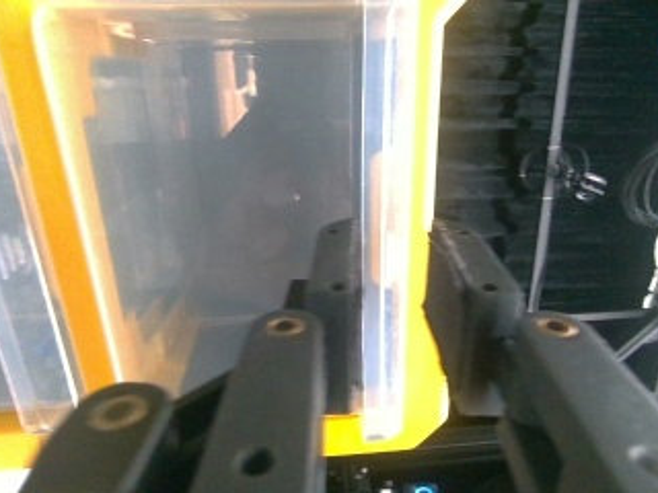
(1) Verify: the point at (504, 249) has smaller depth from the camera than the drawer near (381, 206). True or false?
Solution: false
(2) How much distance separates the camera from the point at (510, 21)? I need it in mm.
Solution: 1822 mm
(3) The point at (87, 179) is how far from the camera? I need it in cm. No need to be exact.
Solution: 13 cm
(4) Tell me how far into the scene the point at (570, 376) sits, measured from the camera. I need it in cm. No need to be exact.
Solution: 6 cm
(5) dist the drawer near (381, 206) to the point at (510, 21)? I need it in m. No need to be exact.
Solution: 2.10 m
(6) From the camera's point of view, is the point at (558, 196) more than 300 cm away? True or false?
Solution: false
